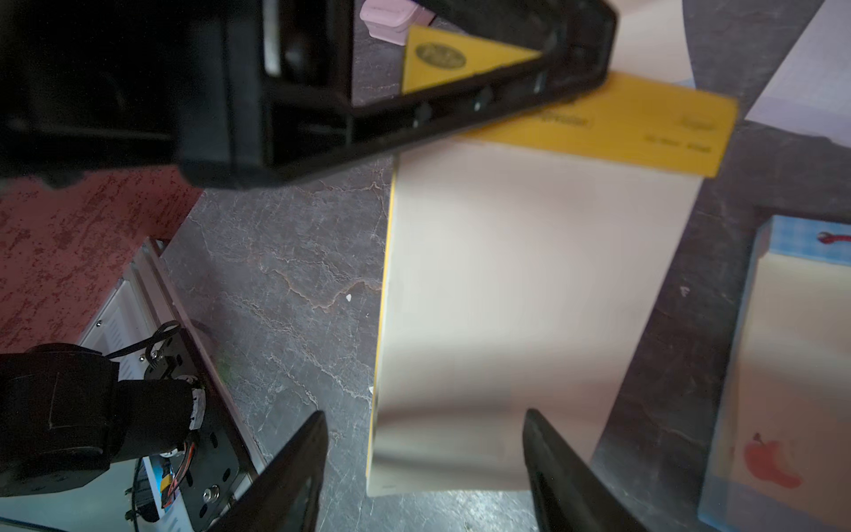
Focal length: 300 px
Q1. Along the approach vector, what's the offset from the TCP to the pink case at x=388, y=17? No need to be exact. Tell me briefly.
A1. About 0.35 m.

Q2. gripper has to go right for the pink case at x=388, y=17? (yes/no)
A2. No.

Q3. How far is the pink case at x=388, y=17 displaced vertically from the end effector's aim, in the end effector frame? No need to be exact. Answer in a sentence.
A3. That's 0.17 m up, gripper frame.

